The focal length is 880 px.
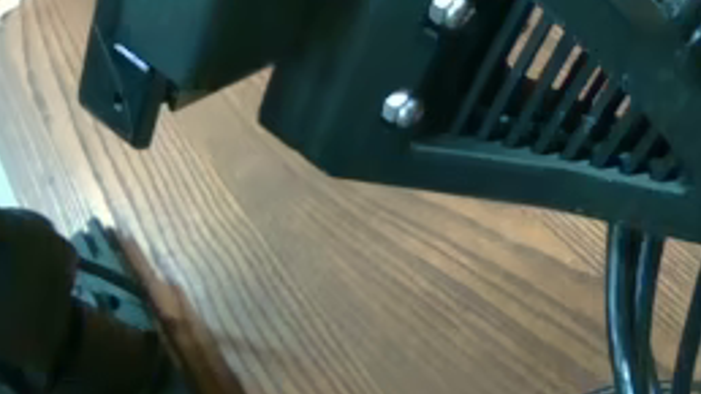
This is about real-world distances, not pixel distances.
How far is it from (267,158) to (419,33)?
1.567 feet

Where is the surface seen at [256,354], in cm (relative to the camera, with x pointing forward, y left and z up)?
(52.9, 5.3, -9.2)

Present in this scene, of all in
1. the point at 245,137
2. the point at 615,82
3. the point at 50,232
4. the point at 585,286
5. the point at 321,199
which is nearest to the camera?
the point at 615,82

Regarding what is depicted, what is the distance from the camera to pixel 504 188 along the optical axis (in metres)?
0.152

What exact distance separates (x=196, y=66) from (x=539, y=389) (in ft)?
1.079

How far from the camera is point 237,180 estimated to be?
2.024ft

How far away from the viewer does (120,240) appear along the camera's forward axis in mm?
653

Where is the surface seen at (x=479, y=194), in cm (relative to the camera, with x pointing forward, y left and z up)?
(15.4, -2.3, 0.1)

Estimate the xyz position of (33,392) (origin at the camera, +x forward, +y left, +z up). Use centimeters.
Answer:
(45.8, 15.5, -9.6)

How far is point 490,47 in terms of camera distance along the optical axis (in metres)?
0.146

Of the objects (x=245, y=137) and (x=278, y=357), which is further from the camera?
(x=245, y=137)

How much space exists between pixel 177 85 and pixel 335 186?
0.429 m

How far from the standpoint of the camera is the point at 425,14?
138 millimetres

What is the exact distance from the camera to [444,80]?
14.7 cm

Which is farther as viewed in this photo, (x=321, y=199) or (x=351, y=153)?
(x=321, y=199)

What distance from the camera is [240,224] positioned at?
0.594 metres

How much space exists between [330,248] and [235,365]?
0.088 metres

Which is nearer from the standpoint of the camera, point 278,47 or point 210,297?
point 278,47

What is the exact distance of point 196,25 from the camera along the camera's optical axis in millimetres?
129

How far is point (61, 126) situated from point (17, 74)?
0.125 m

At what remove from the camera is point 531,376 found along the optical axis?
42.6 centimetres

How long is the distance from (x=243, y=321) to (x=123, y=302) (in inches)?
3.07

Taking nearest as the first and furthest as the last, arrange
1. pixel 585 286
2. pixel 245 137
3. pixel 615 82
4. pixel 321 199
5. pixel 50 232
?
pixel 615 82 → pixel 585 286 → pixel 50 232 → pixel 321 199 → pixel 245 137
